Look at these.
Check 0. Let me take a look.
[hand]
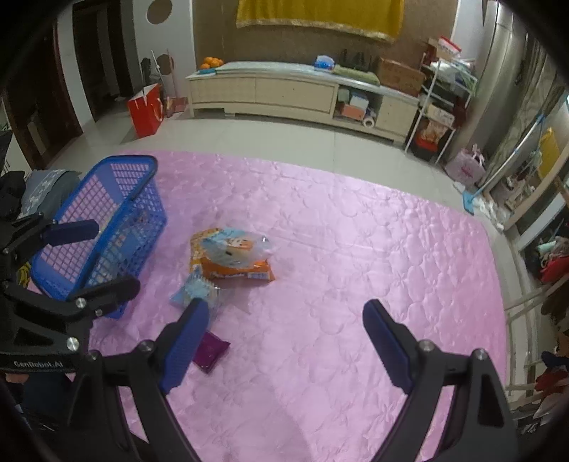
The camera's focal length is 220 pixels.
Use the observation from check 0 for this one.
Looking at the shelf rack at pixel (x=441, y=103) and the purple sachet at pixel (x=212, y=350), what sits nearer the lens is the purple sachet.
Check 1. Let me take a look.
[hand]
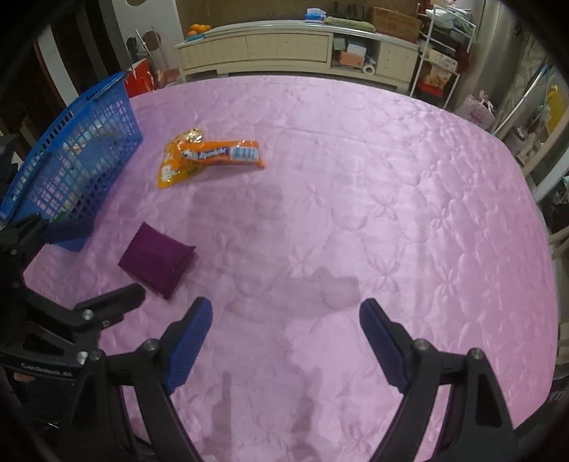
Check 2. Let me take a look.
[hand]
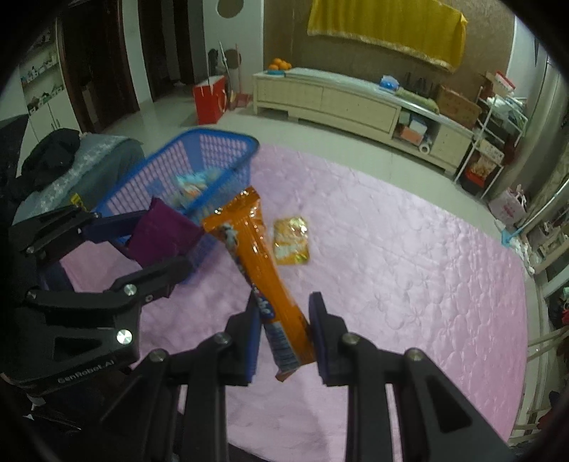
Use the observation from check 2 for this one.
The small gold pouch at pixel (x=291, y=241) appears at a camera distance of 13.9 in.
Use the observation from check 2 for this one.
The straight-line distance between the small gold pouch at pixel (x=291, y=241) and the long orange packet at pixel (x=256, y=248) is 9.9 in.
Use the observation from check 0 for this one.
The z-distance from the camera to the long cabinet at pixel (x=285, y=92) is 48.6 in.
